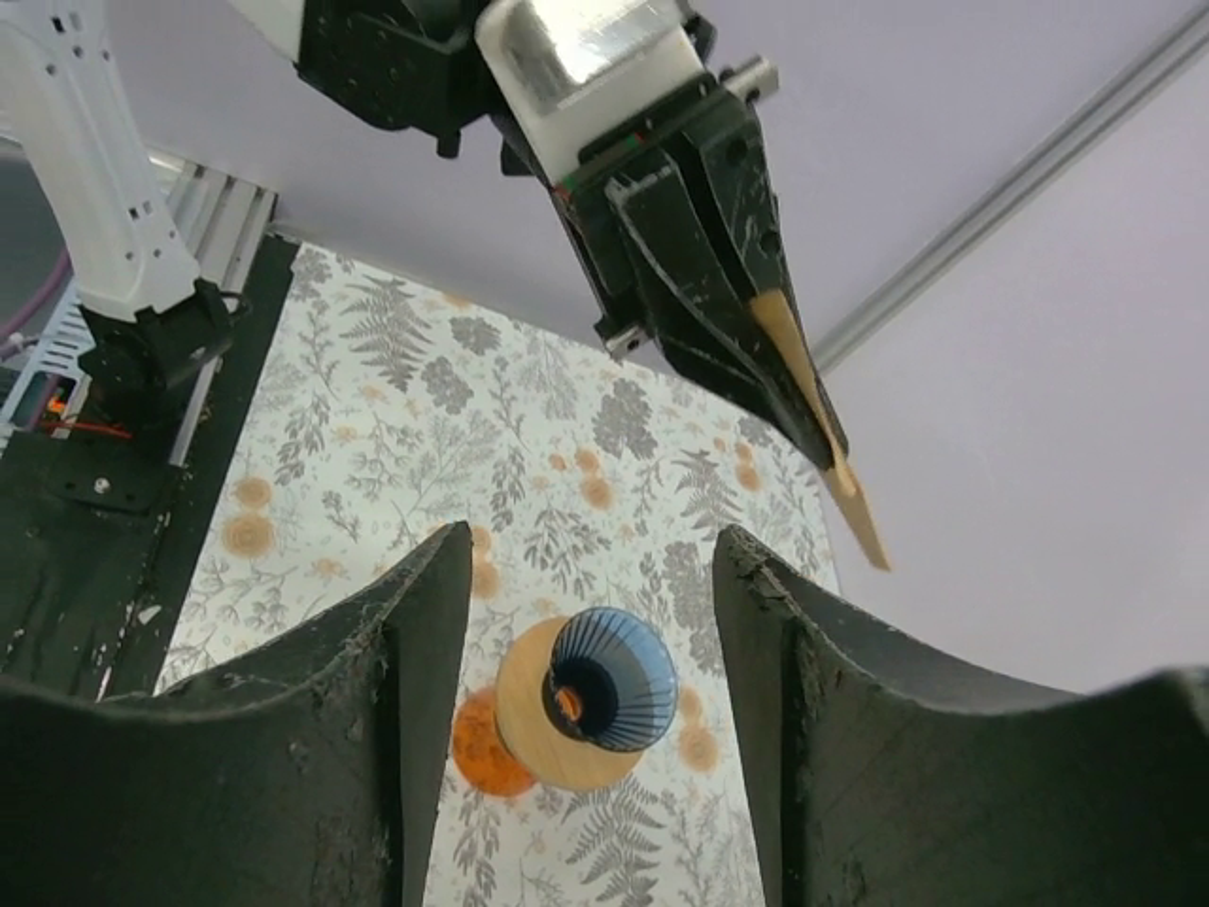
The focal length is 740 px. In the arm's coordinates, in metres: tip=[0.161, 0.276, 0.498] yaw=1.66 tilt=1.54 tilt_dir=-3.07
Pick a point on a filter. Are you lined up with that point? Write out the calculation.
Filter: at (611, 684)
Spot straight below the gripper: (229, 872)
Gap right in the image ≈ 0.206 m
Gap up in the image ≈ 0.114 m
Image right, in the arm's axes = (cos(yaw), sin(yaw)) = (cos(1.66), sin(1.66)) = (-0.089, 0.996)
Image up, in the arm's axes = (-sin(yaw), cos(yaw)) = (-0.996, -0.089)
Move = gap right × image right + gap up × image up = 0.206 × (-0.089, 0.996) + 0.114 × (-0.996, -0.089) = (-0.132, 0.195) m
New position = tip + move = (0.161, 0.276) + (-0.132, 0.195) = (0.029, 0.471) m
Distance to move = √((-0.132)² + 0.195²) = 0.235 m
Lined up (within 0.02 m)? 0.235 ≥ 0.02, so no
